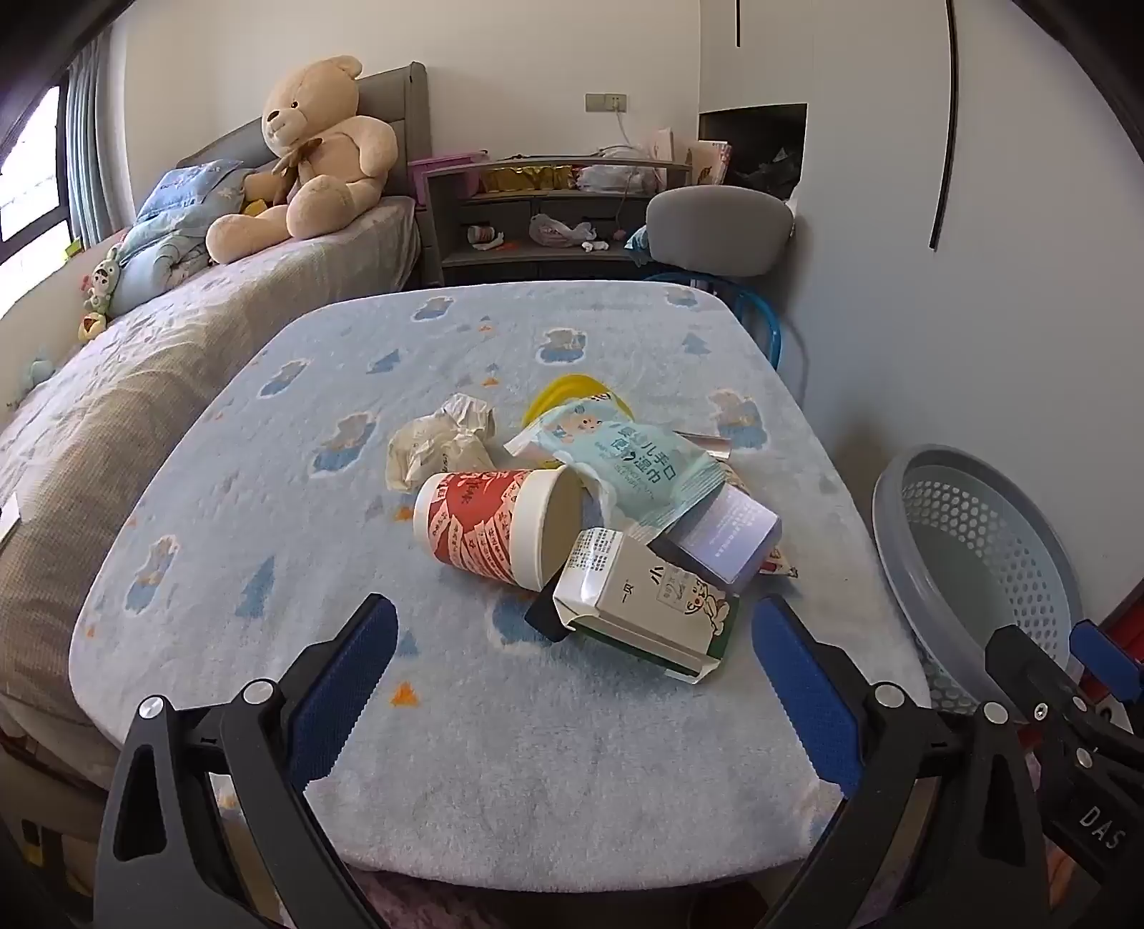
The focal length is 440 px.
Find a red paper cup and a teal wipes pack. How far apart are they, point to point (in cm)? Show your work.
Red paper cup: at (510, 527), depth ≈ 20.7 cm
Teal wipes pack: at (645, 475), depth ≈ 21.5 cm
Gap in the image plane ≈ 7.0 cm
Depth gap = 21.5 − 20.7 = 0.8 cm
Total distance = √(gap in the image plane² + depth gap²) = √(7.0² + 0.8²) = 7.0 cm
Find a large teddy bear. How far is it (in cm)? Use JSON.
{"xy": [339, 153], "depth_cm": 103.5}
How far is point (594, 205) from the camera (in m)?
1.365
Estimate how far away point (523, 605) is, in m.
0.241
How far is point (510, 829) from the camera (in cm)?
15.3
